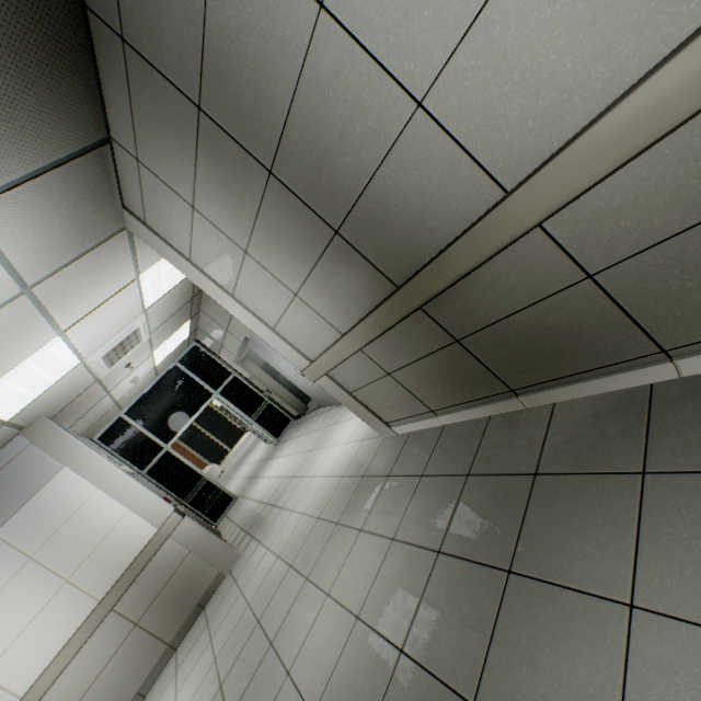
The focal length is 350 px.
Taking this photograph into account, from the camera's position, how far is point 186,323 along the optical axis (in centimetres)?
722

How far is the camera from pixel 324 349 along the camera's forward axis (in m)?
3.12

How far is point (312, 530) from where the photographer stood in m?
3.62

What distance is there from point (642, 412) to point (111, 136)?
11.9 ft

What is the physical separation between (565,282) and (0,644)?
6.44m

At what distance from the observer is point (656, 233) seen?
1.24 meters

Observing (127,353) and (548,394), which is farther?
(127,353)

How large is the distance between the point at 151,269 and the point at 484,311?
409 centimetres

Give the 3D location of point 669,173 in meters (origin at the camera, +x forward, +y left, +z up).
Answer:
(1.11, -1.01, 0.56)

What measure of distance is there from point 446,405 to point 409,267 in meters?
1.28

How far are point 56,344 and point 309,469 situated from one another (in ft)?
11.3

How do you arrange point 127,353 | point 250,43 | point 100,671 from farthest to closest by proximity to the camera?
point 127,353
point 100,671
point 250,43

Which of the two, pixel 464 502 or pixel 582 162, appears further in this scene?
pixel 464 502

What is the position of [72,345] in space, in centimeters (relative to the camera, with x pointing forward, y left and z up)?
(407, 322, 6)

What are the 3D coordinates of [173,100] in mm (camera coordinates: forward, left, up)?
(1946, 982, 1390)

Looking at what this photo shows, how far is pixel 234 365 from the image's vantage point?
28.8 ft

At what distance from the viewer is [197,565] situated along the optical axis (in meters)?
4.86

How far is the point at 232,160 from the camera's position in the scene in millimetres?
2043

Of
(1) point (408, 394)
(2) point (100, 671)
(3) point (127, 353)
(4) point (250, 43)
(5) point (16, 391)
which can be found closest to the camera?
(4) point (250, 43)

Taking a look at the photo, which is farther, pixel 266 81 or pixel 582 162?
pixel 266 81

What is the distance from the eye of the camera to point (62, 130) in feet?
7.02

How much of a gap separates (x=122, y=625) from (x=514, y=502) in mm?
5181

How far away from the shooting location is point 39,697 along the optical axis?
386 cm
